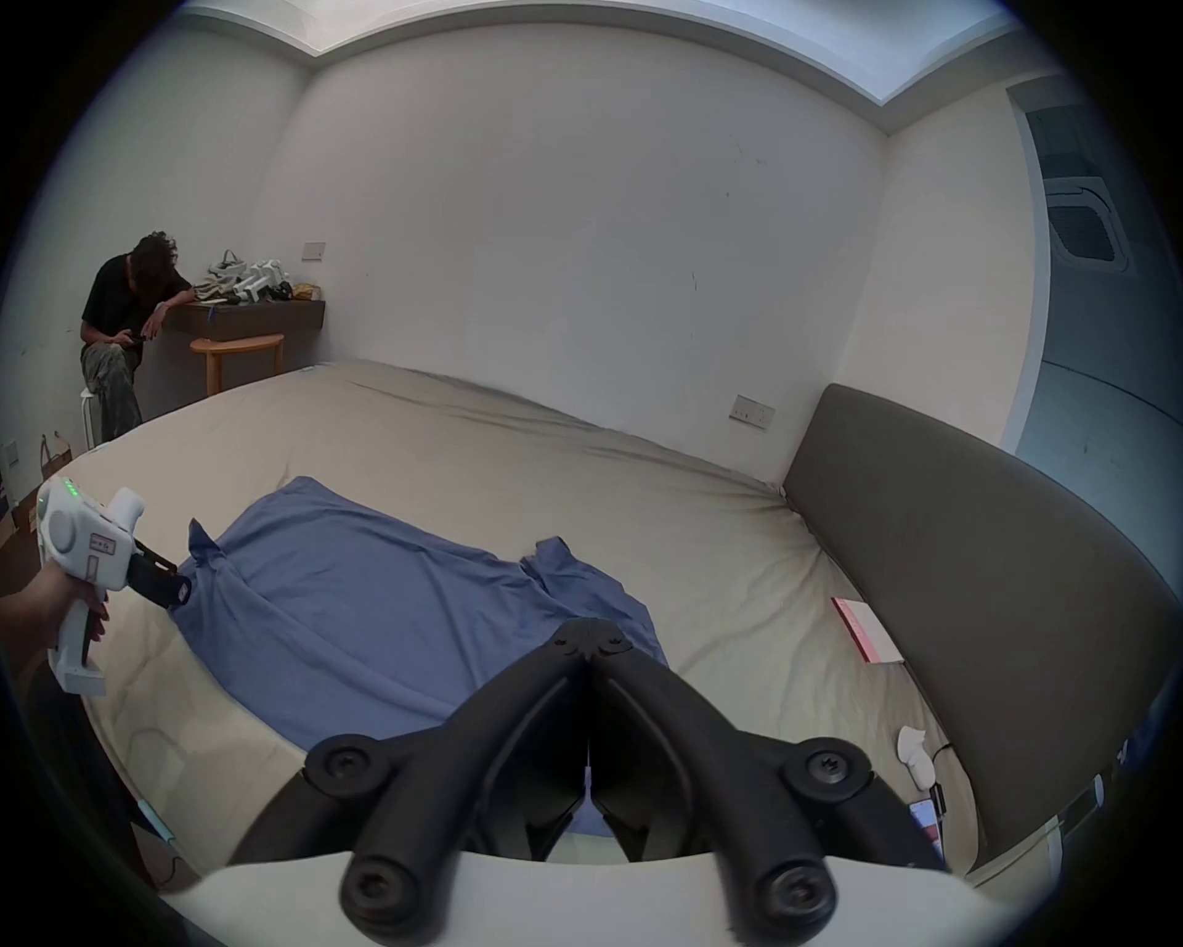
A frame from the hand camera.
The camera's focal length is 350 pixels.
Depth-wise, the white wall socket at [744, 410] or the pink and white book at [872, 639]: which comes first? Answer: the pink and white book
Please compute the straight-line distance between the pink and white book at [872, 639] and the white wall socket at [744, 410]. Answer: 95.5 centimetres
